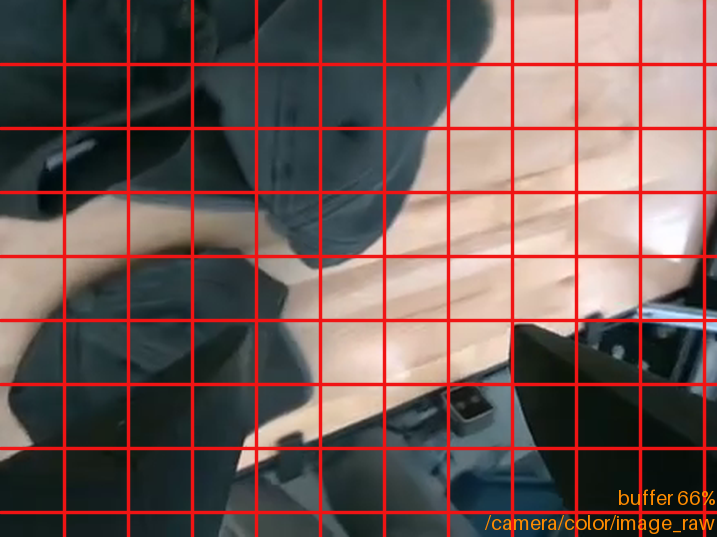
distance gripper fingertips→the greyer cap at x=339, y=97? 19.7 cm
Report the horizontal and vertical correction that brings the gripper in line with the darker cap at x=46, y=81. left 15.0 cm and up 4.5 cm
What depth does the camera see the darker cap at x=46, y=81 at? 26.0 cm
